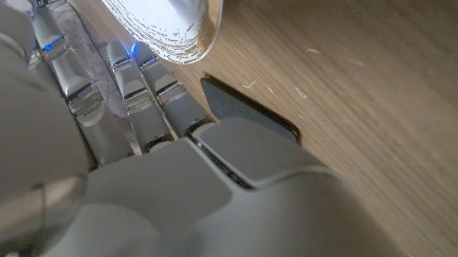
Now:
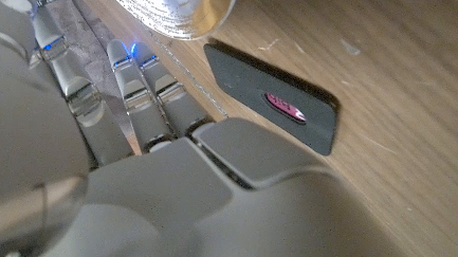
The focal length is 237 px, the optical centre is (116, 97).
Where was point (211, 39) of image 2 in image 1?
[206, 74]
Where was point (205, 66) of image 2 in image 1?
[201, 94]
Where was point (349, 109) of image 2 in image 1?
[306, 136]
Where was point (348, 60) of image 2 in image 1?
[301, 101]
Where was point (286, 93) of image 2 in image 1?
[263, 121]
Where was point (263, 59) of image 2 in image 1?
[247, 95]
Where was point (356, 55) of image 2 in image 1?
[305, 99]
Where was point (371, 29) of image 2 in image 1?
[311, 83]
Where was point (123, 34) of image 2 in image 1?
hidden
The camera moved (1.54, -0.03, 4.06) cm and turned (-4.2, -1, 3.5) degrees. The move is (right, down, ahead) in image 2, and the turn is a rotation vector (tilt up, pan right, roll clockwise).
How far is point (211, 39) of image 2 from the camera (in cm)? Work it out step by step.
Match in image 1: (206, 74)
Lens distortion: small, but non-square pixels can throw off triangulation
Estimated depth ≈ 19.2 cm
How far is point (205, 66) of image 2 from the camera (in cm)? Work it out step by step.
Match in image 1: (201, 94)
Lens distortion: small
Corrected for the turn = (201, 94) rotated by (4.2, 1, -3.5) degrees = (205, 71)
Parallax in y = 71 - 66 = 5 px, too small to triangulate
Estimated depth ≈ 24.2 cm
